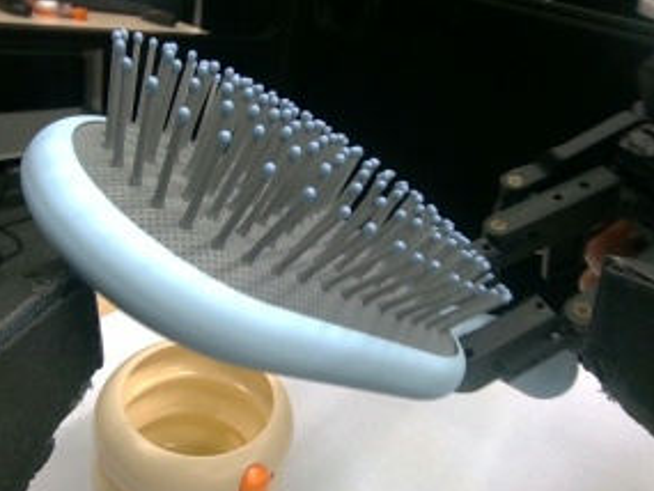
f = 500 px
### Which is farther out, the surface at column 352, row 269 or the jar?
the jar

